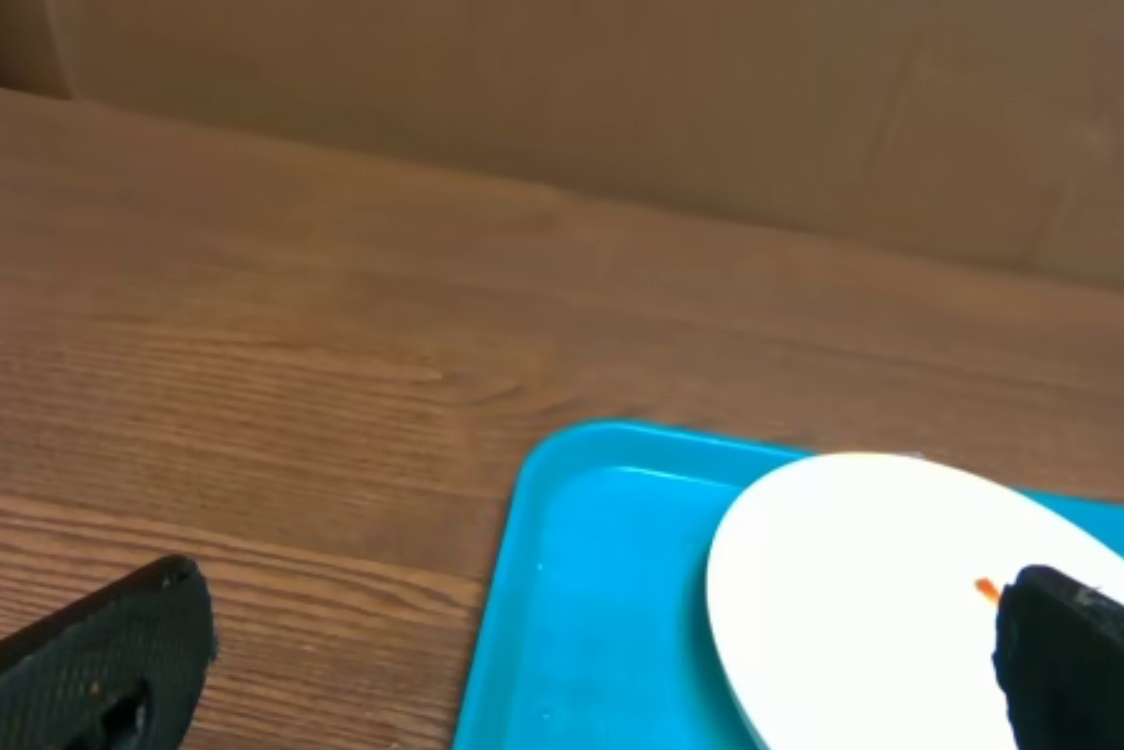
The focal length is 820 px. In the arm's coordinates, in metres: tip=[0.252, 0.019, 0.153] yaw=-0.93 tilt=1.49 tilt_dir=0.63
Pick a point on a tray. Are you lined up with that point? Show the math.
Tray: pixel (593, 678)
Spot straight below the gripper: below the picture
Gap right in the picture: about 0.023 m
Gap up in the picture: about 0.105 m
Picture right, in the arm's axes = (cos(yaw), sin(yaw)) = (cos(-0.93), sin(-0.93)) = (0.598, -0.802)
Picture up, in the arm's axes = (-sin(yaw), cos(yaw)) = (0.802, 0.598)
Move = gap right * picture right + gap up * picture up = 0.023 * (0.598, -0.802) + 0.105 * (0.802, 0.598) = (0.098, 0.044) m
New position = tip + move = (0.252, 0.019) + (0.098, 0.044) = (0.350, 0.063) m
Length of the move = sqrt(0.098^2 + 0.044^2) = 0.107 m
Lined up (within 0.02 m)? 0.107 >= 0.02, so no
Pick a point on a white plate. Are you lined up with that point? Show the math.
White plate: pixel (861, 538)
Spot straight below the gripper: below the picture
Gap right in the picture: about 0.134 m
Gap up in the picture: about 0.180 m
Picture right, in the arm's axes = (cos(yaw), sin(yaw)) = (cos(-0.93), sin(-0.93)) = (0.598, -0.802)
Picture up, in the arm's axes = (-sin(yaw), cos(yaw)) = (0.802, 0.598)
Move = gap right * picture right + gap up * picture up = 0.134 * (0.598, -0.802) + 0.180 * (0.802, 0.598) = (0.224, 0.000) m
New position = tip + move = (0.252, 0.019) + (0.224, 0.000) = (0.476, 0.019) m
Length of the move = sqrt(0.224^2 + 0.000^2) = 0.224 m
Lined up (within 0.02 m)? 0.224 >= 0.02, so no
